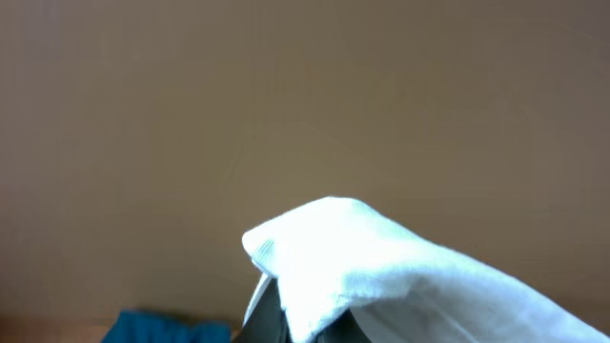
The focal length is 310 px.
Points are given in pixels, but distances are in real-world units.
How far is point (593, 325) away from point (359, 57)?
0.605 meters

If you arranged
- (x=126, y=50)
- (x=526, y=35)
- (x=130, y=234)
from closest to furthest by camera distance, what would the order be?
(x=526, y=35)
(x=126, y=50)
(x=130, y=234)

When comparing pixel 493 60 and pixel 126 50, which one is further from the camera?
pixel 126 50

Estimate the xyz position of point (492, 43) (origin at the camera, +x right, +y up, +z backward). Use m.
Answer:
(0.157, 0.108, -0.257)

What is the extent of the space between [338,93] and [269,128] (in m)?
0.078

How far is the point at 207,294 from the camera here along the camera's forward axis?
0.503 metres

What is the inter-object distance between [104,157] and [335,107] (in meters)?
0.269

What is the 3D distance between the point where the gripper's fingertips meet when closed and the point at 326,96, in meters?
0.224

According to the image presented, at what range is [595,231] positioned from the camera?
0.376 meters

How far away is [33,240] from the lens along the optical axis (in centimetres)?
44.7

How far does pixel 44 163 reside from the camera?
1.186 ft

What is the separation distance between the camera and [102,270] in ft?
1.573

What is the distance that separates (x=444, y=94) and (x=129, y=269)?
49.6 centimetres

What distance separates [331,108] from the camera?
0.977 feet

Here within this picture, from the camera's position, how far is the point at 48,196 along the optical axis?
39.5 centimetres

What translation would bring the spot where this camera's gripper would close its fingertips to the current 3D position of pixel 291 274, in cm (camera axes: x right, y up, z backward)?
(-0.3, 0.6, 1.1)

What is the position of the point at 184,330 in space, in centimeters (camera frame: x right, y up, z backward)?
(-18.6, -24.3, -47.3)

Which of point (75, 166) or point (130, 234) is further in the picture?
point (130, 234)

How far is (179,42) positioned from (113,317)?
54.0cm

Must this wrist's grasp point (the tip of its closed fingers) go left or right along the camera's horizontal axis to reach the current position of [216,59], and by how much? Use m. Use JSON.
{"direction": "left", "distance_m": 0.082}

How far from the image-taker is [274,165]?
13.50 inches

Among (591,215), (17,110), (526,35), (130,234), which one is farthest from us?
(130,234)

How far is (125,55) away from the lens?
29.2 cm

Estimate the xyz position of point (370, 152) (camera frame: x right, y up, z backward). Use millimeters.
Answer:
(68, 20, -324)

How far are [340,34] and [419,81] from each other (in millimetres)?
83

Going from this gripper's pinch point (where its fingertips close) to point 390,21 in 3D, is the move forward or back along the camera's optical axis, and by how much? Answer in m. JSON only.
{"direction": "forward", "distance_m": 0.159}

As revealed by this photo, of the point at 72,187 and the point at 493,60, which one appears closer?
the point at 493,60
